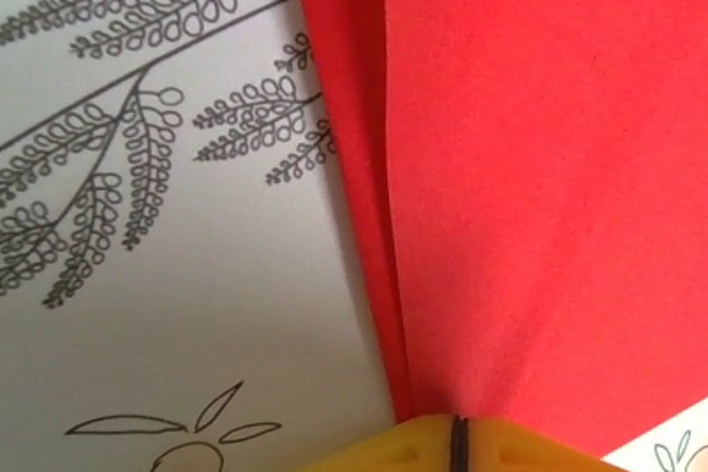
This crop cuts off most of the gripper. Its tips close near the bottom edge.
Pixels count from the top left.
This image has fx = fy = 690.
The separation between the fingertips and the paper located at (92, 41) measures 67 millimeters.
The separation between the fingertips and the red sheet located at (620, 185) measures 44 millimeters.
